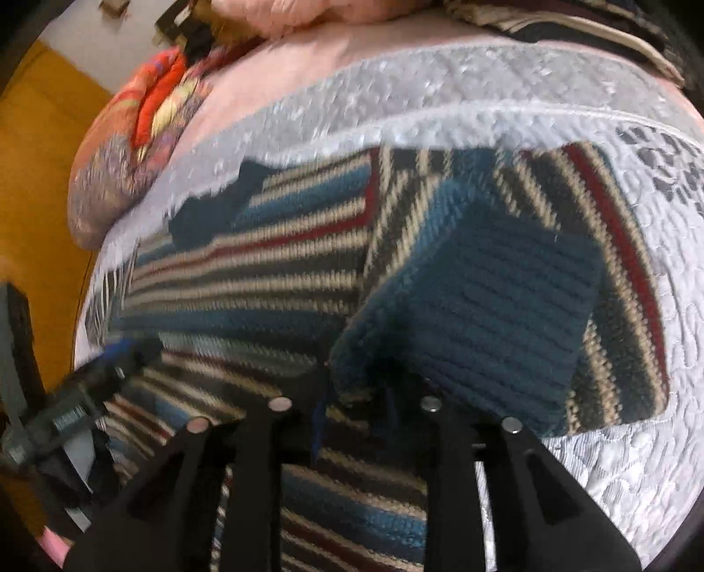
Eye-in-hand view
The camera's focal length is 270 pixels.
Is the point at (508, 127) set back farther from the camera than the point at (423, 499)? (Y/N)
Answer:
Y.
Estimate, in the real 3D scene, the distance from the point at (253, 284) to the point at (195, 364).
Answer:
98mm.
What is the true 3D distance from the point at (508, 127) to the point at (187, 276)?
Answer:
335mm.
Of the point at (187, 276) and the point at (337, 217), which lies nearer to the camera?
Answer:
The point at (337, 217).
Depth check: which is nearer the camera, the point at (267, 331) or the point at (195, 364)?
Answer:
The point at (267, 331).
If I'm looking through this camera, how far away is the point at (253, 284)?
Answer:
200mm.
